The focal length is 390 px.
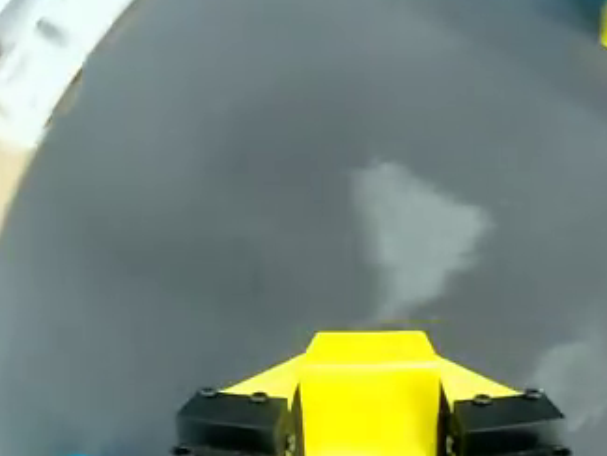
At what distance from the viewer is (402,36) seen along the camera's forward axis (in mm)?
180

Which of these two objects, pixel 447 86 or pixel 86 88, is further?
pixel 86 88

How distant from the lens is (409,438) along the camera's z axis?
0.09 meters

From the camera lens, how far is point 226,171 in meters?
0.20

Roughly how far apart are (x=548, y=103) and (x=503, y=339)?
114mm

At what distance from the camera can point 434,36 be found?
17.6cm

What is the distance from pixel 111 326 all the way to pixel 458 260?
190 mm

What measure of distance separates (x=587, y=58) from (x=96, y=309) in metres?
0.31

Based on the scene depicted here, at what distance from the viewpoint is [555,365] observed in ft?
0.46

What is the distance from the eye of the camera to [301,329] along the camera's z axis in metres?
0.17

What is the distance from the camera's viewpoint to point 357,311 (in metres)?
0.17

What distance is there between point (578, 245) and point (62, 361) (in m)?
0.30

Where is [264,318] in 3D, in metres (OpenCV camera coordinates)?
(-0.019, 0.042, 0.180)

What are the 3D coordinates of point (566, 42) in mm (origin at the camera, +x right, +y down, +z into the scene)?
(135, -99, 155)

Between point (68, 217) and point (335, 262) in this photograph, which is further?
point (68, 217)

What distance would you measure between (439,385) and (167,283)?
15.1 centimetres

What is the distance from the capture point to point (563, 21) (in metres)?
0.16

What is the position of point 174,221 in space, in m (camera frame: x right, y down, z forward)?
(-0.069, -0.003, 0.201)

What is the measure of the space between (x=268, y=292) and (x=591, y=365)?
0.507ft

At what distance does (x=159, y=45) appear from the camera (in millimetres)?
224

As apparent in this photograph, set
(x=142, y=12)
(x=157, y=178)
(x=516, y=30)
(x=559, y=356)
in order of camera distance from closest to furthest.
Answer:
(x=559, y=356), (x=516, y=30), (x=157, y=178), (x=142, y=12)

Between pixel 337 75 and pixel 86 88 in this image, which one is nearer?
pixel 337 75

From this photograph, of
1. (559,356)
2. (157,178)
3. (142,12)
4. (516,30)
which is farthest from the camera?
(142,12)
